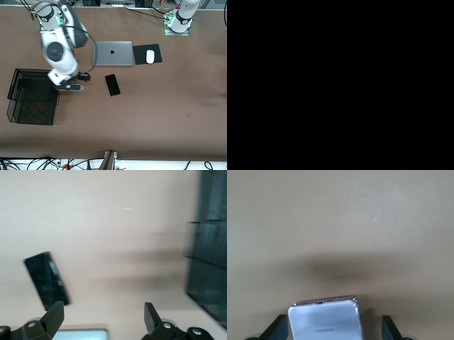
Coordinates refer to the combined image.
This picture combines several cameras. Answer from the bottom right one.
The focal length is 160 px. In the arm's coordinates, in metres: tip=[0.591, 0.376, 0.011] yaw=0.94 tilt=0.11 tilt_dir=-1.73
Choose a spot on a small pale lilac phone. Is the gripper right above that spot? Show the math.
Small pale lilac phone: at (325, 328)
Where the gripper would land: (335, 319)
Gap right in the image ≈ -0.009 m
Gap up in the image ≈ -0.009 m
Image right, in the arm's axes = (cos(yaw), sin(yaw)) = (cos(0.94), sin(0.94)) = (0.590, 0.808)
Image up, in the arm's axes = (-sin(yaw), cos(yaw)) = (-0.808, 0.590)
Move = gap right × image right + gap up × image up = -0.009 × (0.590, 0.808) + (-0.009) × (-0.808, 0.590) = (0.002, -0.013) m
Target = tip + move = (0.591, 0.376) + (0.002, -0.013) = (0.593, 0.363) m
Distance to move = √(0.002² + (-0.013)²) = 0.013 m
Lined up (within 0.02 m)? 0.013 < 0.02, so yes
